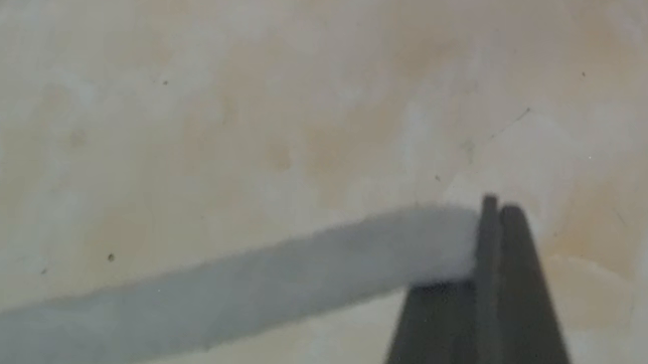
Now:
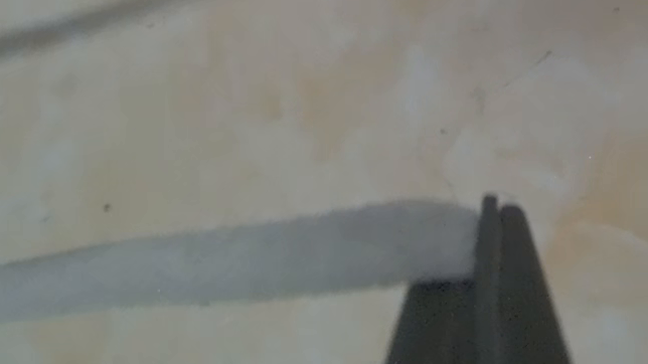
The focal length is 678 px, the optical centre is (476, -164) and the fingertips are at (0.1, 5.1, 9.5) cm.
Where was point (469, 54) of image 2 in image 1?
[460, 110]
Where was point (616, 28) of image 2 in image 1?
[582, 89]
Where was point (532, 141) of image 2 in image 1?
[514, 185]
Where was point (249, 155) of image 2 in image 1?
[257, 203]
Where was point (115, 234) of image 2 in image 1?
[120, 280]
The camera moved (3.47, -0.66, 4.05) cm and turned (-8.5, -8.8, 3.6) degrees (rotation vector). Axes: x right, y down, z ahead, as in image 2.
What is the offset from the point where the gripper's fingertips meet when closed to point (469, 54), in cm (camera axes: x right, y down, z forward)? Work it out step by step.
Same point in image 1: (460, 110)
Lens distortion: small
Without the rotation = (460, 110) rotated by (8.5, 8.8, -3.6) degrees = (577, -2)
Disparity in x = 577 − 469 = 108 px
Pixels from centre = 577 − 476 = 101 px
Depth = (focal length × move right − pixels from centre × move ahead) / disparity = (678 × 3.47 − 101 × 4.05) / 108 = (2352.66 − 409.05) / 108 = 1943.61 / 108 = 18.0 cm
Right of the camera ≈ -0.2 cm
Down from the camera ≈ 5.4 cm
Offset = (right, down, depth) − fingertips = (-0.2, 5.4, 18.0) − (0.1, 5.1, 9.5) = (-0.3, 0.3, 8.5) cm
If I closed now, would that point be between the fingertips? no
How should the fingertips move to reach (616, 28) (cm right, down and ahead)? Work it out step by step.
Same point in image 1: (582, 89)
Lens distortion: small
Without the rotation = (582, 89) rotated by (8.5, 8.8, -3.6) degrees = (698, -24)
Disparity in x = 698 − 616 = 82 px
Pixels from centre = 698 − 476 = 222 px
Depth = (focal length × move right − pixels from centre × move ahead) / disparity = (678 × 3.47 − 222 × 4.05) / 82 = (2352.66 − 899.1) / 82 = 1453.56 / 82 = 17.7 cm
Right of the camera ≈ 3.7 cm
Down from the camera ≈ 4.7 cm
Offset = (right, down, depth) − fingertips = (3.7, 4.7, 17.7) − (0.1, 5.1, 9.5) = (3.6, -0.4, 8.2) cm
If I closed now, would that point be between the fingertips? no
